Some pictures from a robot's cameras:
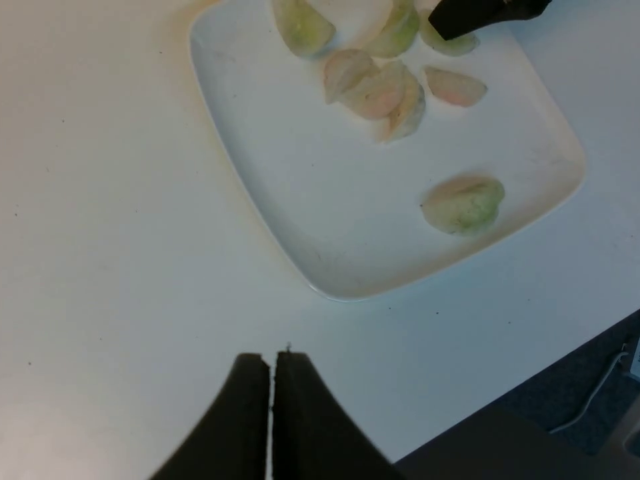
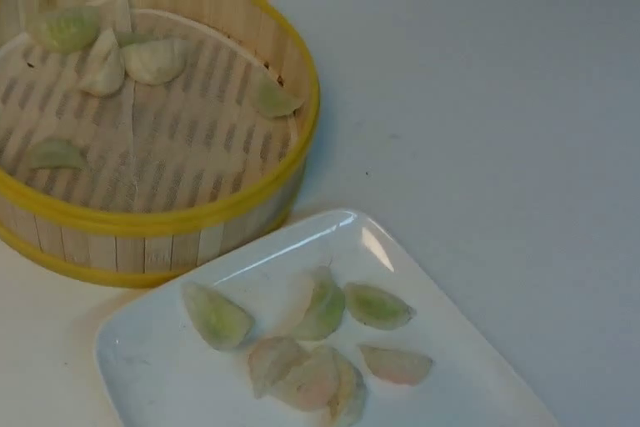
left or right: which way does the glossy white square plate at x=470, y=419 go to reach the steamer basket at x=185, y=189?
left
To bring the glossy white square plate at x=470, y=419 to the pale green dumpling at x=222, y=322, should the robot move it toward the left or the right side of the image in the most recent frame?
left
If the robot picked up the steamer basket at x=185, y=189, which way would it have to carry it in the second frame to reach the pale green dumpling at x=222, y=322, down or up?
down
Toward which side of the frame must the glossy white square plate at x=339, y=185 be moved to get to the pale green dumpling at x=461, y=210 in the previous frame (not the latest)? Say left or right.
right
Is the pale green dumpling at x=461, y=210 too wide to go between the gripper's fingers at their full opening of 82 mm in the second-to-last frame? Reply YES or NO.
NO
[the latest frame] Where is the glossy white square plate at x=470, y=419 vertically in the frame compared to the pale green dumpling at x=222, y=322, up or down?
down
